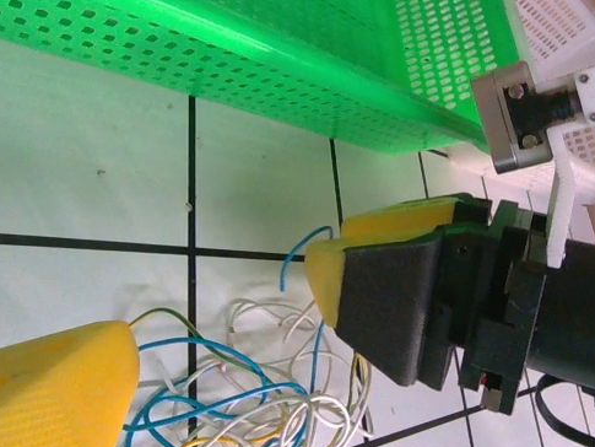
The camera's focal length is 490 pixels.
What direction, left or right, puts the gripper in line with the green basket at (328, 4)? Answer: left
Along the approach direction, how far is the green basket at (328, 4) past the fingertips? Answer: 31.1 cm
